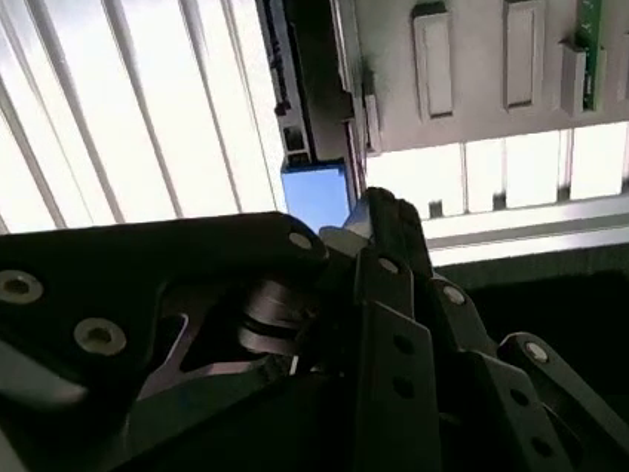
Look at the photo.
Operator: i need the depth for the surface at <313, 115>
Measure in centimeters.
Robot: 18.1 cm.
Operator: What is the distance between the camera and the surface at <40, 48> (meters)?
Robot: 0.330 m.
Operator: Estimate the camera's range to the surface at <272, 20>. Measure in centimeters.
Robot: 16.8 cm.
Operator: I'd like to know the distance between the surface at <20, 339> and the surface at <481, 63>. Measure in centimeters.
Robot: 29.0 cm.
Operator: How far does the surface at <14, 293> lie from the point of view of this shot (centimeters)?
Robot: 7.6 cm.
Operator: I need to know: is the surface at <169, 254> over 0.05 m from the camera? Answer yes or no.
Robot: Yes.
